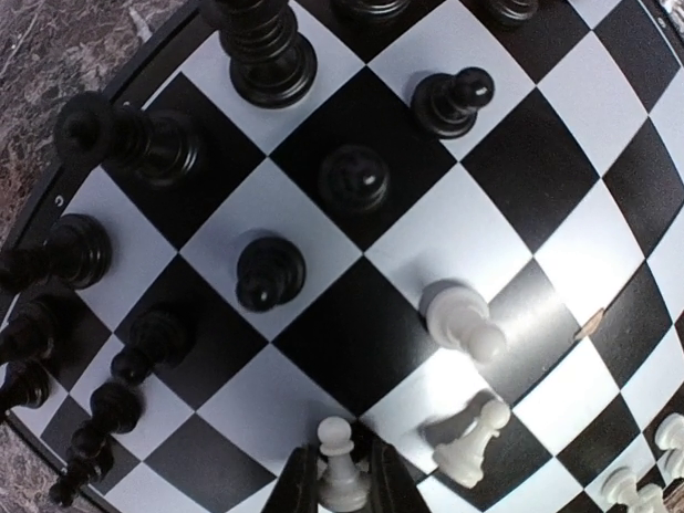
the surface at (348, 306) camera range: 9.0 cm
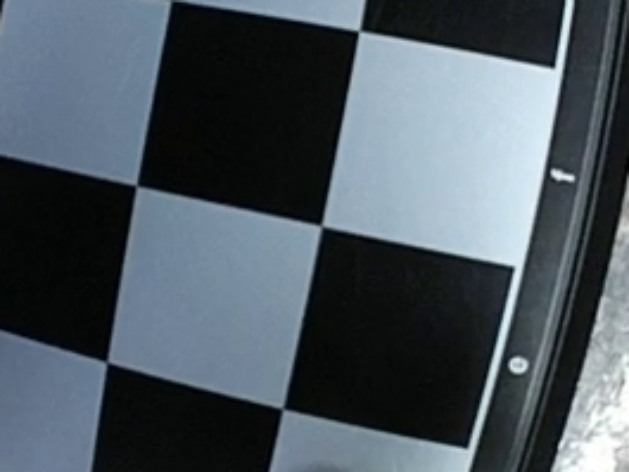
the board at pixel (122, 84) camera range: 13.1 cm
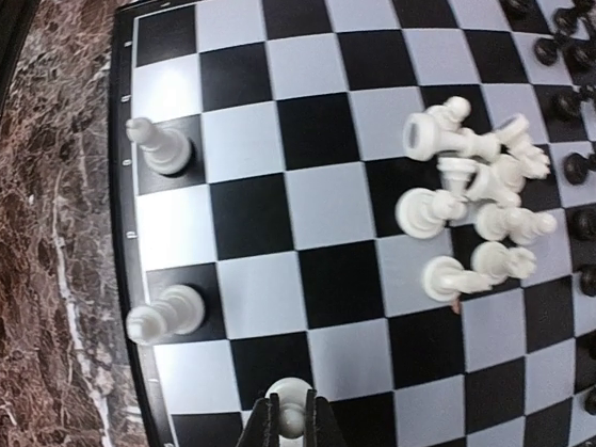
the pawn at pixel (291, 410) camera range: 9.5 cm
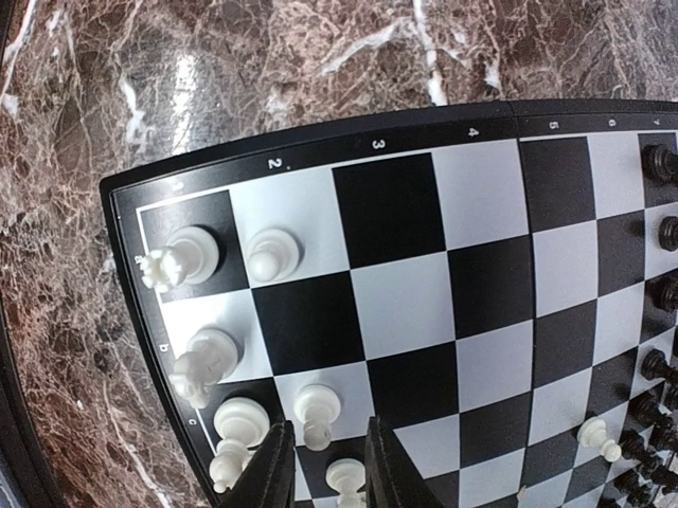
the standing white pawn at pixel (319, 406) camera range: 11.8 cm
